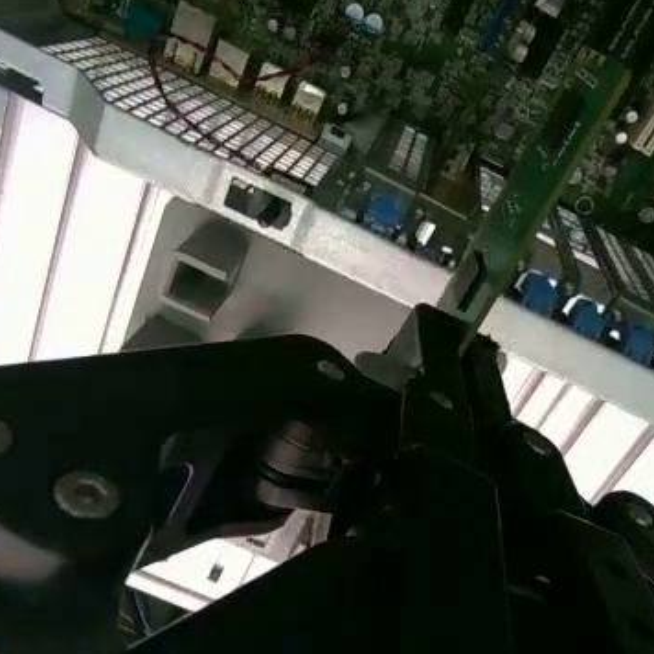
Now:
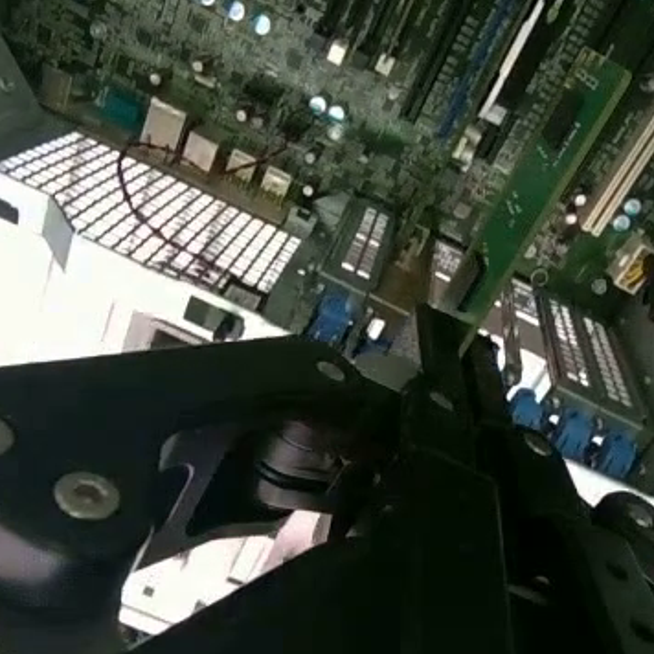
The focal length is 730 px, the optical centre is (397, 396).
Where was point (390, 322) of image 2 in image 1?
[441, 225]
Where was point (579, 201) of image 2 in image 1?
[630, 118]
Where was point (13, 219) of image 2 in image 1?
[38, 99]
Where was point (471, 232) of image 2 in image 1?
[513, 155]
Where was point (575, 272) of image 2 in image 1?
[623, 200]
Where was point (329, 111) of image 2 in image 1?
[366, 20]
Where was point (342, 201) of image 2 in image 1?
[376, 125]
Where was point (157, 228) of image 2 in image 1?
[193, 123]
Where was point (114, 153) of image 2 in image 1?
[140, 59]
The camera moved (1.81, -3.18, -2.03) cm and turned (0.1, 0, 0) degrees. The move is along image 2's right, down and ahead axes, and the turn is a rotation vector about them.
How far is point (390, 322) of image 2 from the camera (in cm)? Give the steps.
Same point in image 1: (441, 225)
Lens distortion: small
With the camera's turn undone = (441, 225) rotated by (-0.1, 0, 0) degrees = (441, 226)
Shift in y = 226 - 322 = -96 px
Pixels from centre = 226 - 396 = -170 px
Depth = (focal length * move down - pixels from centre * move ahead) / shift = (730 * (-3.18) - (-170) * (-2.03)) / (-96) = (-2321.4 - 345.1) / (-96) = -2666.5 / (-96) = 27.8 cm
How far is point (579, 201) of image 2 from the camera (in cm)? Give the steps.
Same point in image 1: (630, 118)
Lens distortion: small
With the camera's turn undone = (630, 118) rotated by (-0.1, 0, 0) degrees = (630, 119)
Shift in y = 119 - 201 = -82 px
Pixels from centre = 119 - 396 = -277 px
Depth = (focal length * move down - pixels from centre * move ahead) / shift = (730 * (-3.18) - (-277) * (-2.03)) / (-82) = (-2321.4 - 562.31) / (-82) = -2883.71 / (-82) = 35.2 cm
